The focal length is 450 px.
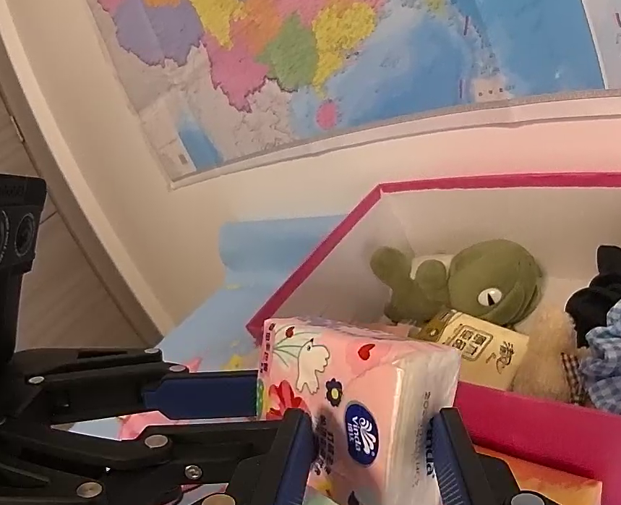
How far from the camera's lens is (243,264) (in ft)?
2.200

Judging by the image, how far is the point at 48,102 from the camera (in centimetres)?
125.6

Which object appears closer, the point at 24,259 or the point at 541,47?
the point at 24,259

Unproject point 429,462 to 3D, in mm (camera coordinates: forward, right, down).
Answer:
(110, 32, 58)

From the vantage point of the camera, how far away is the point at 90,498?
85 millimetres

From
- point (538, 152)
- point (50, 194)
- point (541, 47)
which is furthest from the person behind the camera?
point (50, 194)

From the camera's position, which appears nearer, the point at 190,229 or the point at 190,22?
the point at 190,22

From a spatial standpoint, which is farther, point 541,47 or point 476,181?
point 476,181

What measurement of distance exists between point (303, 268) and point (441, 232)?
0.125 metres

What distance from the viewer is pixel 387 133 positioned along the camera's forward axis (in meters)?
0.404

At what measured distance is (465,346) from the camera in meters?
0.247

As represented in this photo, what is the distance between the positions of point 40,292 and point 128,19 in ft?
3.409

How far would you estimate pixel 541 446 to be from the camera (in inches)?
6.16

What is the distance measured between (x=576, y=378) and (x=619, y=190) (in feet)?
0.429

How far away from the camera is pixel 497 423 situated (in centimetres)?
16.8

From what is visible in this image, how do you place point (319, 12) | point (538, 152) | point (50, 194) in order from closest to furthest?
point (538, 152) < point (319, 12) < point (50, 194)

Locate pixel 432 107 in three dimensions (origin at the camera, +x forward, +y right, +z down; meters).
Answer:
(0.353, 0.099, -0.125)

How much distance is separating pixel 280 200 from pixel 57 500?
53.5cm

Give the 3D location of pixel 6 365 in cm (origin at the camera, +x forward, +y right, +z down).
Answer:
(15.7, -13.4, 4.3)

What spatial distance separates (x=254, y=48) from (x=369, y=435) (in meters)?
0.454

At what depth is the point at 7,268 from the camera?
5.69 inches

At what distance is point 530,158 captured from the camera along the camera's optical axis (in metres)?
0.312

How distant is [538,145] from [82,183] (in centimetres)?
145.1
